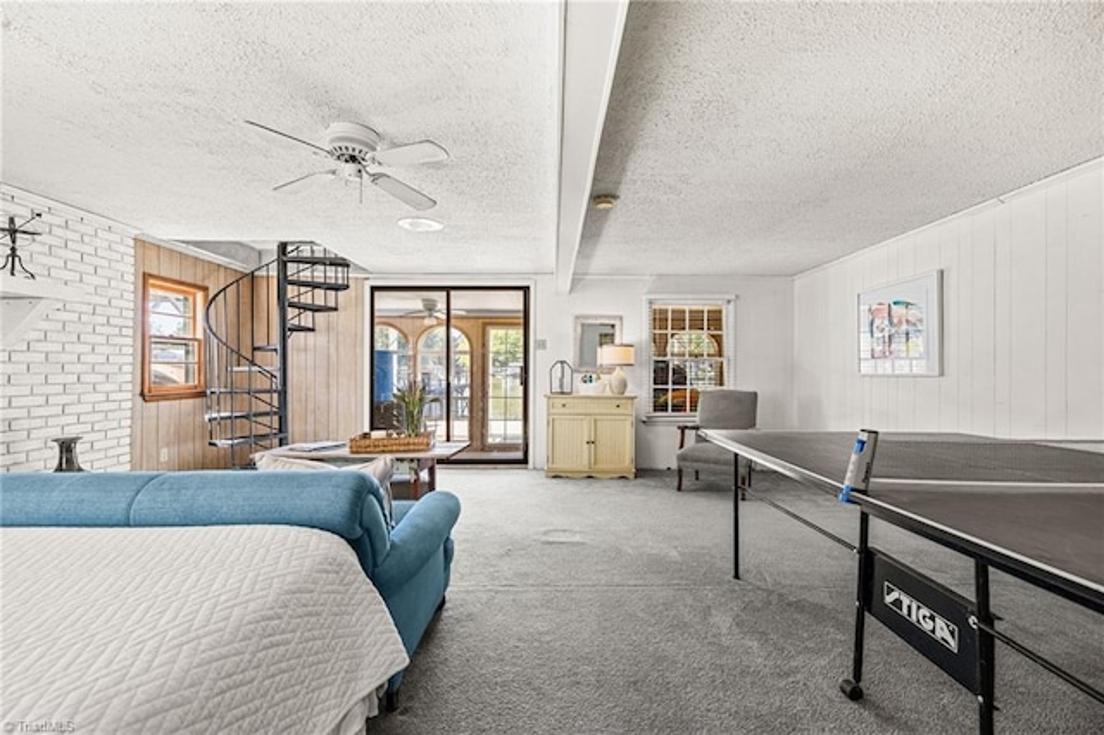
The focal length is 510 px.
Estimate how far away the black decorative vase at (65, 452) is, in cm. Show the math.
Opposite edges: (67, 436), (67, 472)
Real size ≈ 18.1 cm
Size in pixels = 472 - 436 = 36 px
Distance from the camera = focal length · real size / size in pixels = 510 · 18.1 / 36 = 256.4 cm
